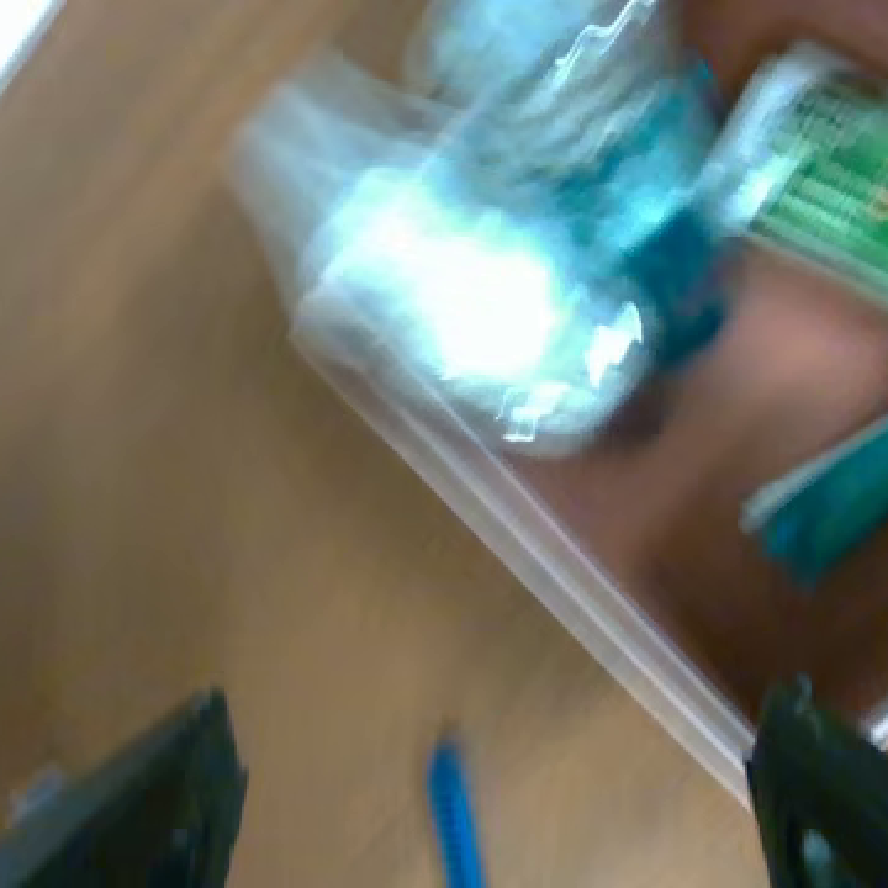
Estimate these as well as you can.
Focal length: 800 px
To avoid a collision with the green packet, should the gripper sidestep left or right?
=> Left.
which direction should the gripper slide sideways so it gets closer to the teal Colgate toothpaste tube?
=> Right.
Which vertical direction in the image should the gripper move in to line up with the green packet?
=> Up.
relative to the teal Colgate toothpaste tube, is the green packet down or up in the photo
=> Up.
